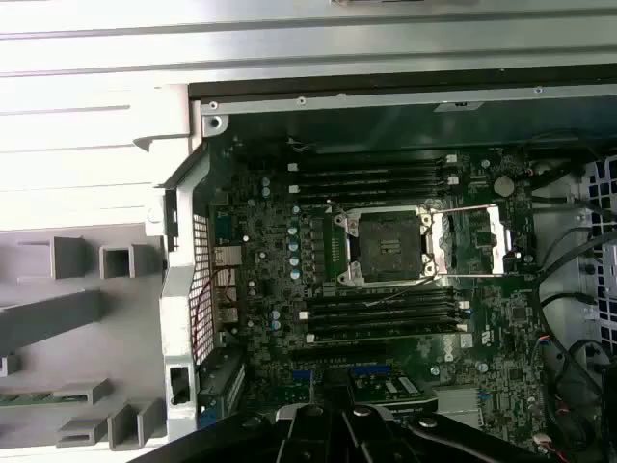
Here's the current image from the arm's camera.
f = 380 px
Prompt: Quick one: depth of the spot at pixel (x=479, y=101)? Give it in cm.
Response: 21.9 centimetres

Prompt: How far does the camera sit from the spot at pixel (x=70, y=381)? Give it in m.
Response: 0.368 metres

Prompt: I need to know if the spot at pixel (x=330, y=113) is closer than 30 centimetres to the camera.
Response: Yes

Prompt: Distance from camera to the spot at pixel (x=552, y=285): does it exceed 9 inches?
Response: Yes

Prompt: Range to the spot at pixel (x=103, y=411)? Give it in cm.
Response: 36.7 centimetres

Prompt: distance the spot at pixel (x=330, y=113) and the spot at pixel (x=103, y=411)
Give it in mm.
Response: 350 millimetres

